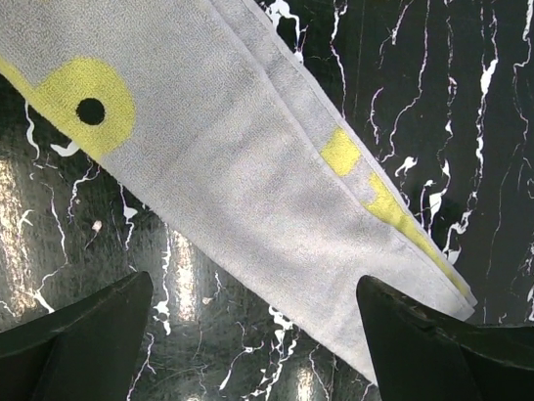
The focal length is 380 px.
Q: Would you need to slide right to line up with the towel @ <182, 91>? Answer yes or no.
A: No.
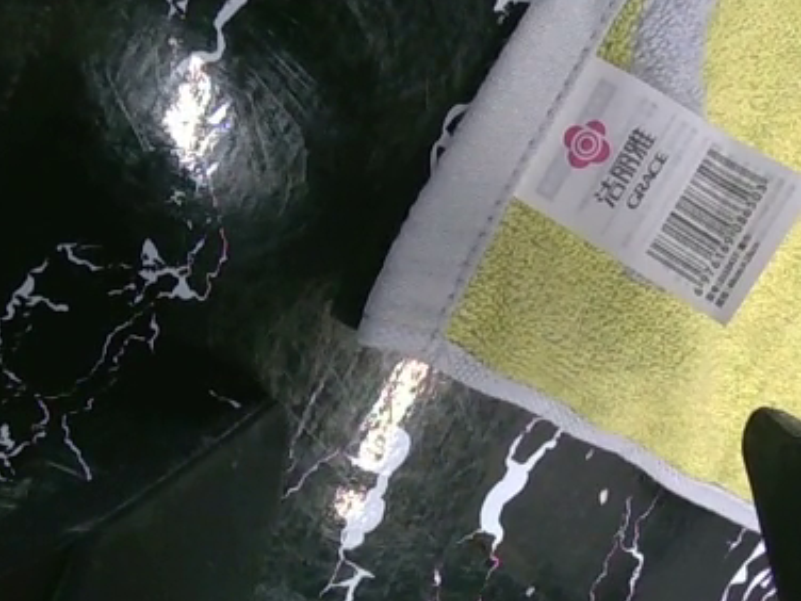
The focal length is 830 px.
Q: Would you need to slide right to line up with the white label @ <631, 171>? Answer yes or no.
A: Yes.
